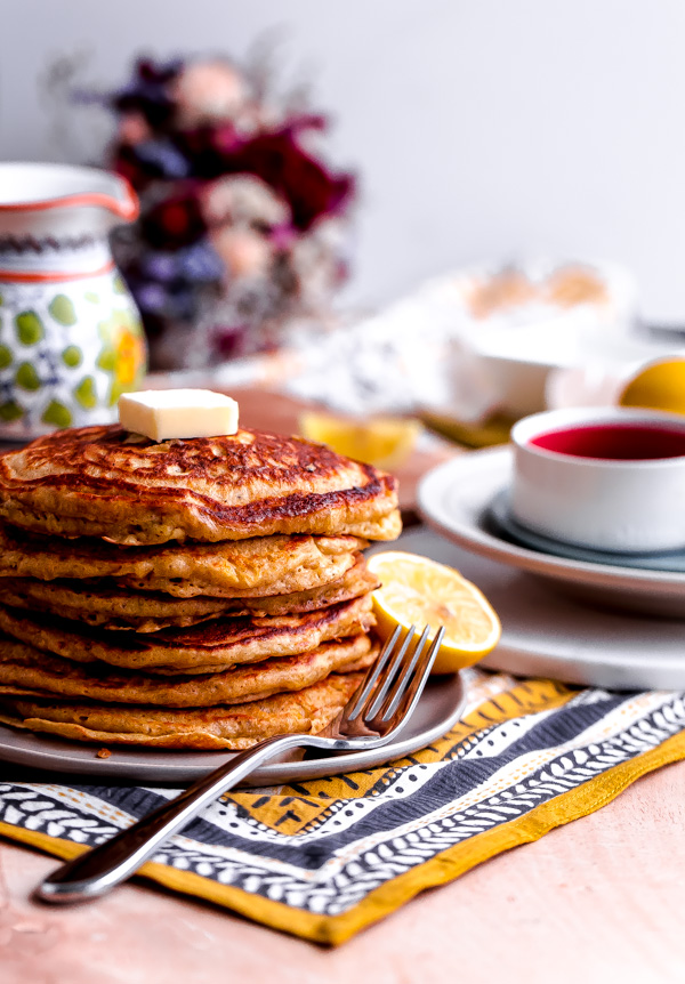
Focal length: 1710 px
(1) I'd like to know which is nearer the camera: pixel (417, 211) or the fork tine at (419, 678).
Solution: It's the fork tine at (419, 678).
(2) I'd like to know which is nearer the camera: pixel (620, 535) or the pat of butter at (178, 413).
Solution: It's the pat of butter at (178, 413).
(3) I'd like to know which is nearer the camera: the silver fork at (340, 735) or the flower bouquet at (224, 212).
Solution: It's the silver fork.
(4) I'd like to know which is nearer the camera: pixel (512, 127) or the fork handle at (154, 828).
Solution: It's the fork handle at (154, 828).
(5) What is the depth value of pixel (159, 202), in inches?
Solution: Looks like 53.5 in.
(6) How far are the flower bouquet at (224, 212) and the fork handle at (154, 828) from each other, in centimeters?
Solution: It comes to 85.5 cm.
